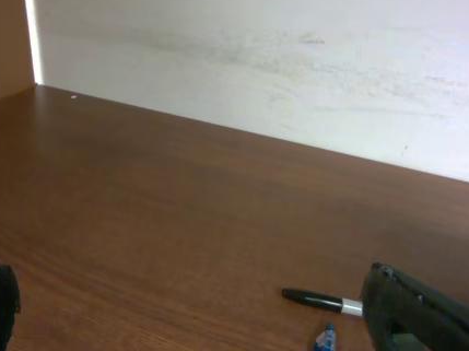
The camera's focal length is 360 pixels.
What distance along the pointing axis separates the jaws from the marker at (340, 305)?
0.147 metres.
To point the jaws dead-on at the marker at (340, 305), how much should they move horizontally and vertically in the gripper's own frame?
0.127 metres right and 0.180 metres down.
